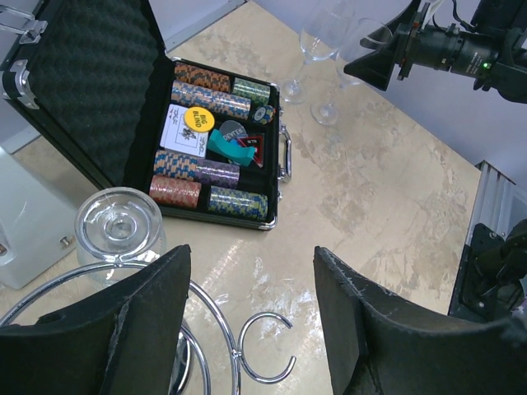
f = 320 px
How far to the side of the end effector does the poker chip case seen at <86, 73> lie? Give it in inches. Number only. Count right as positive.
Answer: -7.5
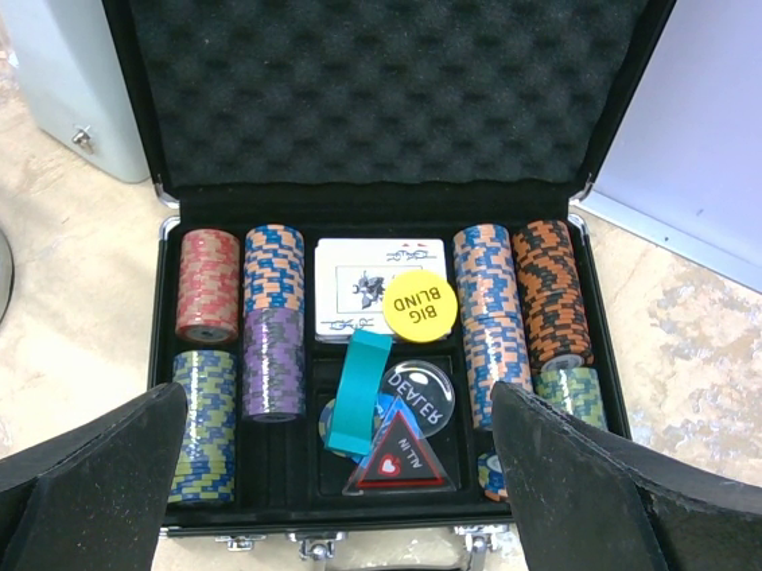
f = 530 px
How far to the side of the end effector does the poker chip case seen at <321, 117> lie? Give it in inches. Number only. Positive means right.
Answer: -0.5
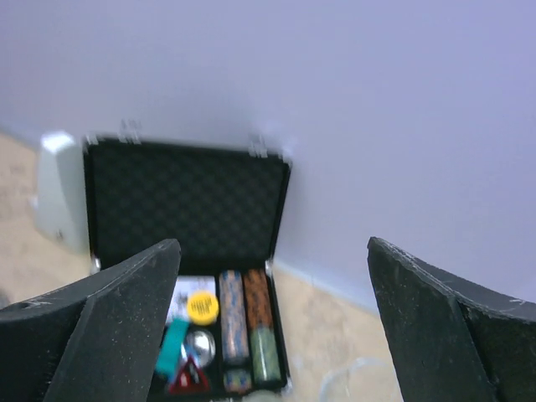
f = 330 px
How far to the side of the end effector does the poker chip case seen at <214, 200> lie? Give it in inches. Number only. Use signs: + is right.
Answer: -3.8
